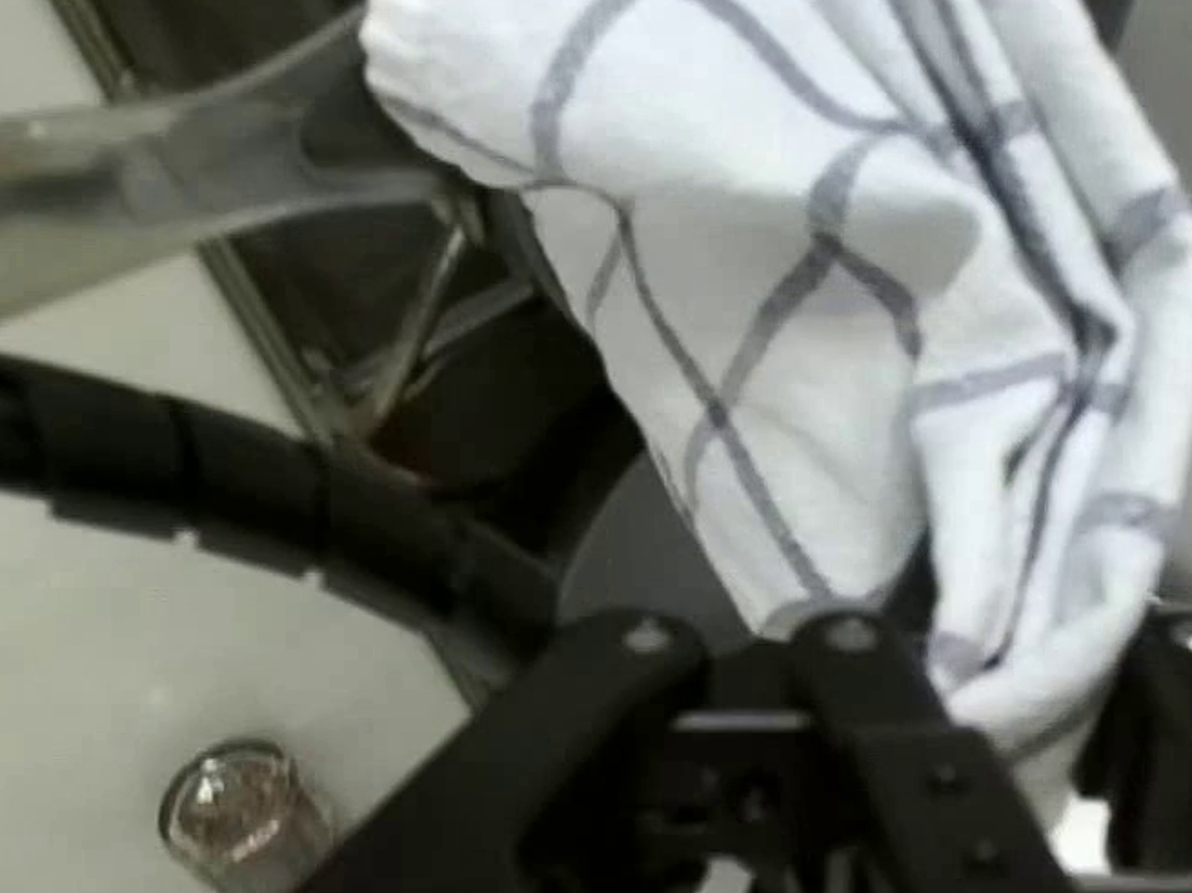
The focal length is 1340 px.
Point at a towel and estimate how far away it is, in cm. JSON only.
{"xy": [941, 308], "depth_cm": 15.3}
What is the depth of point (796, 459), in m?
0.163
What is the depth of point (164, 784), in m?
0.413
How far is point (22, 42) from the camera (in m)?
0.290
